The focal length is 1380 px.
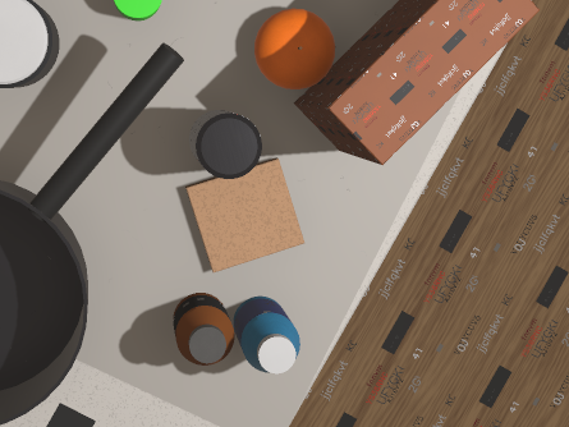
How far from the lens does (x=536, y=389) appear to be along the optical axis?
7.337ft

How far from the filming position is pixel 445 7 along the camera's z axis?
1027 millimetres

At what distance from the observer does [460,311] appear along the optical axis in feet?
7.25

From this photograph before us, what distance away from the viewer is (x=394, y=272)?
2.19 metres

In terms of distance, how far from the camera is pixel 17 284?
1.23m

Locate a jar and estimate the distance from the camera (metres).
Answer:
[5, 40], 1.078 metres

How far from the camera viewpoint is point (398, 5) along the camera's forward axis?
3.970ft

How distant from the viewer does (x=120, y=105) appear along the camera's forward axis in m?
1.09

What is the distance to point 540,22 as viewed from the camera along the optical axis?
7.152 feet

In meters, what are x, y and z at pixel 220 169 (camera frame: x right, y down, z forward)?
(-0.051, -0.035, 1.106)
